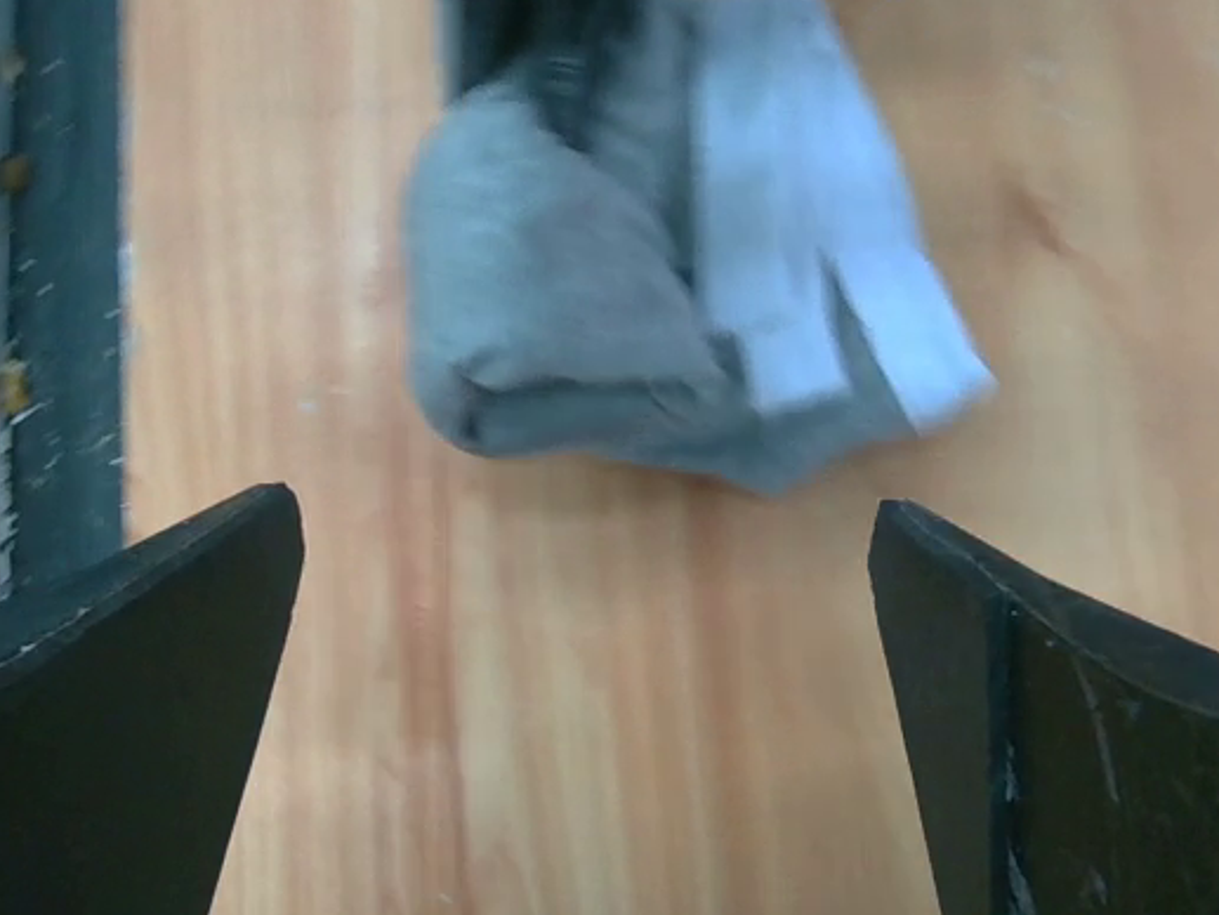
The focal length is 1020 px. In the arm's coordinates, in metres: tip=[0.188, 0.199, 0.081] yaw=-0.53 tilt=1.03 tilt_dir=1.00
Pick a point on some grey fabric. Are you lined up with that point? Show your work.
Grey fabric: at (571, 357)
Going straight down, the gripper lands at: (576, 531)
Gap right in the image ≈ -0.001 m
Gap up in the image ≈ 0.026 m
Image right, in the arm's axes = (cos(yaw), sin(yaw)) = (cos(-0.53), sin(-0.53)) = (0.863, -0.506)
Image up, in the arm's axes = (-sin(yaw), cos(yaw)) = (0.506, 0.863)
Move = gap right × image right + gap up × image up = -0.001 × (0.863, -0.506) + 0.026 × (0.506, 0.863) = (0.012, 0.023) m
Target = tip + move = (0.188, 0.199) + (0.012, 0.023) = (0.200, 0.222) m
Length of the move = √(0.012² + 0.023²) = 0.026 m
Lined up (within 0.02 m)? 0.026 ≥ 0.02, so no
